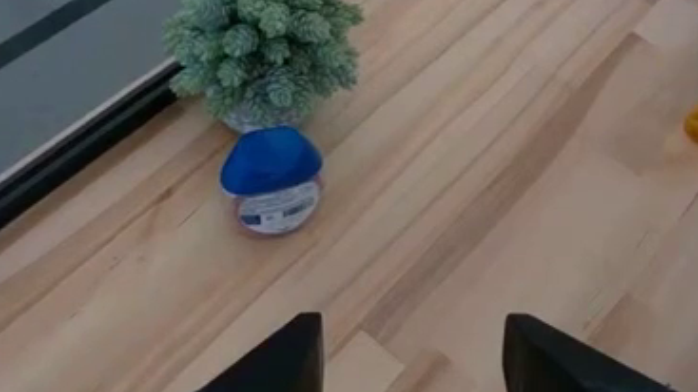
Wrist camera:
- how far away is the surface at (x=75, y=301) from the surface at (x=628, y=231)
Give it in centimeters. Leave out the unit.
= 43.6
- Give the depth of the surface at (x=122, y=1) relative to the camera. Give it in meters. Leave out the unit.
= 1.797
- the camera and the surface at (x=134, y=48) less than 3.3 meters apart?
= Yes
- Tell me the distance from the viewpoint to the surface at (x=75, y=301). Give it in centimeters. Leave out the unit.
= 44.3
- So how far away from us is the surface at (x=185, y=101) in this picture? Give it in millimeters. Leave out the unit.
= 541
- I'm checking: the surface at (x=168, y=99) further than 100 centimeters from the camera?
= No
